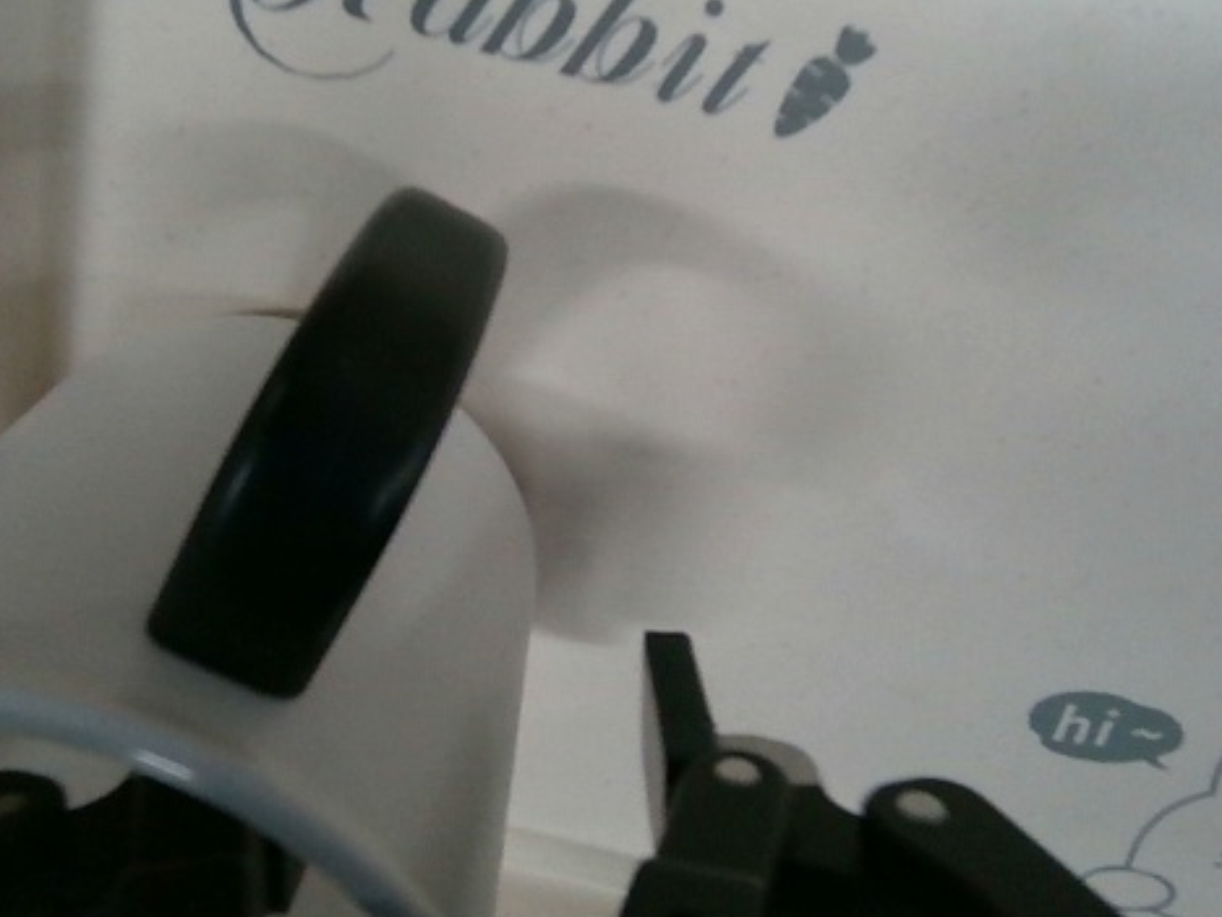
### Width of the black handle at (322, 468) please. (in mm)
15 millimetres

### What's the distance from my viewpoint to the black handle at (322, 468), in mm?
85 millimetres

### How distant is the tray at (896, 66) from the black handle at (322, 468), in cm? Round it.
9 centimetres

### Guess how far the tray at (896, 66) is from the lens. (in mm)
134 millimetres

